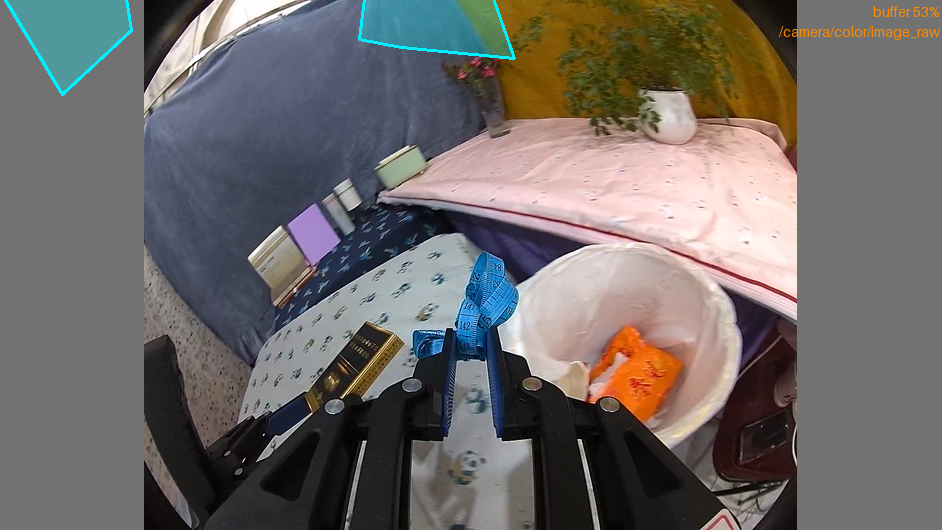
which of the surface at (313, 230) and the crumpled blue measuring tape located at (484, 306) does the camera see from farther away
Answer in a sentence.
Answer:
Of the surface at (313, 230) and the crumpled blue measuring tape located at (484, 306), the one farther from the camera is the surface at (313, 230).
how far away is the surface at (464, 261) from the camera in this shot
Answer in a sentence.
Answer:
The distance from the camera to the surface at (464, 261) is 436 mm.
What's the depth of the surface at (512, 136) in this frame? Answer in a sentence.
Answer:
The camera sees the surface at (512, 136) at a depth of 901 mm.
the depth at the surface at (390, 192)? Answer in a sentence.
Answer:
The distance from the camera to the surface at (390, 192) is 909 mm.
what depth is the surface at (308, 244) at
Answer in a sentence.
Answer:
The estimated depth of the surface at (308, 244) from the camera is 893 mm.
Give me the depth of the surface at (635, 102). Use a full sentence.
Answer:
The distance from the camera to the surface at (635, 102) comes out to 395 mm.
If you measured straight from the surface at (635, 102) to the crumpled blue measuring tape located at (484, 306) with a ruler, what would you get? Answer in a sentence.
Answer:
distance from the surface at (635, 102) to the crumpled blue measuring tape located at (484, 306) is roughly 621 mm
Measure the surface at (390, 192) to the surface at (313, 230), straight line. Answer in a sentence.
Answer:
The actual distance between the surface at (390, 192) and the surface at (313, 230) is close to 378 mm.
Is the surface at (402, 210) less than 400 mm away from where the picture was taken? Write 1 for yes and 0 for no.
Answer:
0
